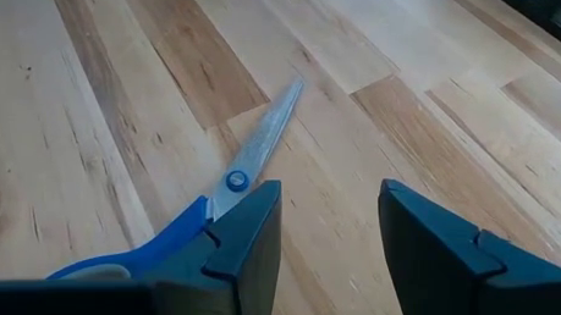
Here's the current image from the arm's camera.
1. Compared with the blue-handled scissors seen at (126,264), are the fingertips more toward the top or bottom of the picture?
The fingertips are closer to the top edge than the blue-handled scissors seen at (126,264).
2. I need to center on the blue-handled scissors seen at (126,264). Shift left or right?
I'm going with left.
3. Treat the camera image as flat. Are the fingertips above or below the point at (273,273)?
The fingertips appear above the point at (273,273) in the camera image.
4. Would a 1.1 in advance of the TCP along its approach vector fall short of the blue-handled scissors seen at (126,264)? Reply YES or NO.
YES
